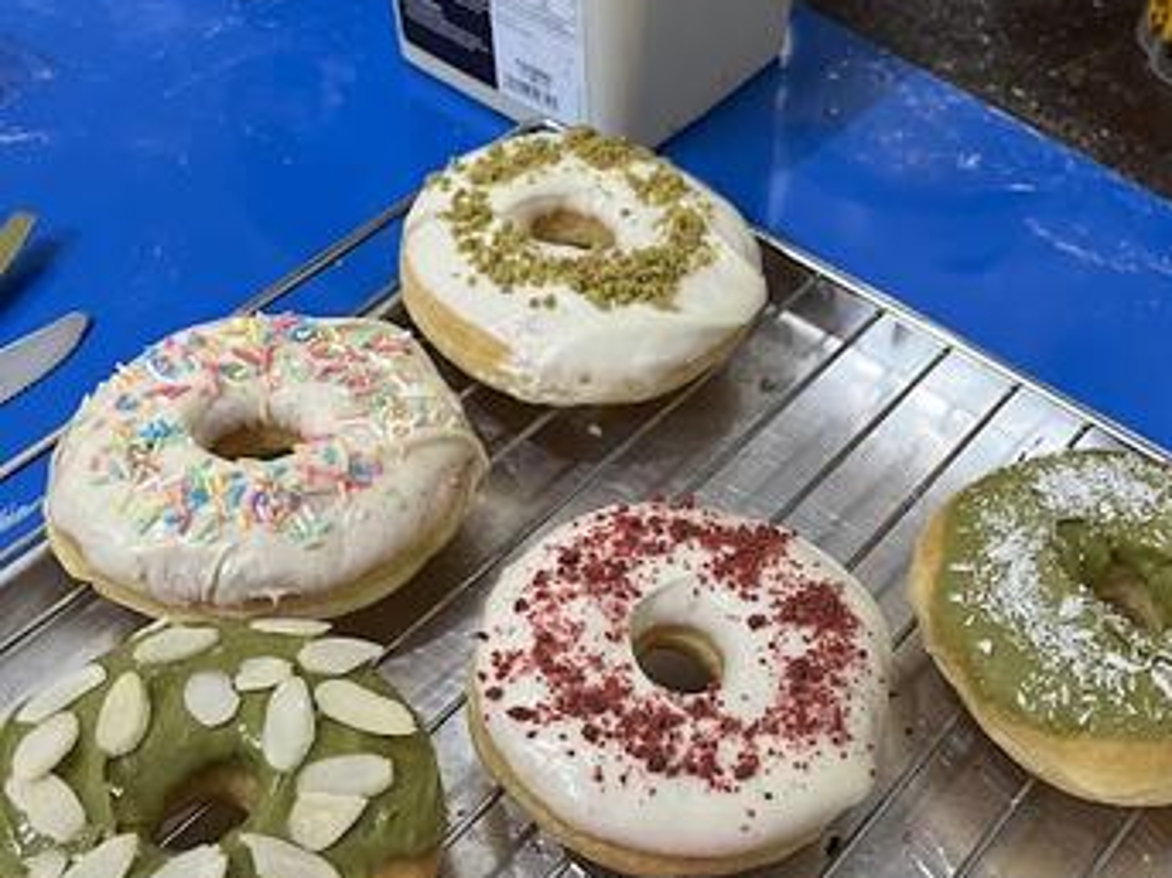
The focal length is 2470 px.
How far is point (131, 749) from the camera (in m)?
0.45
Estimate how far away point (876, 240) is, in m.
0.59
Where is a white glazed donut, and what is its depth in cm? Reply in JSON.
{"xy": [244, 507], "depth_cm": 47.9}
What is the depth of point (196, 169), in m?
0.60
